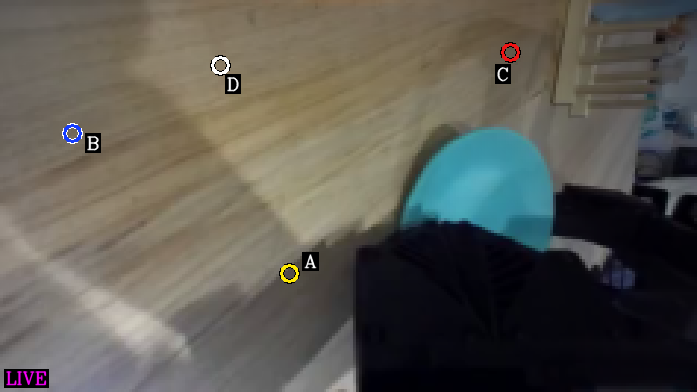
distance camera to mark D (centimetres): 11.4
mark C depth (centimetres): 27.0
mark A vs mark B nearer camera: mark B
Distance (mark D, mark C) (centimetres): 22.4
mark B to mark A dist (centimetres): 8.3
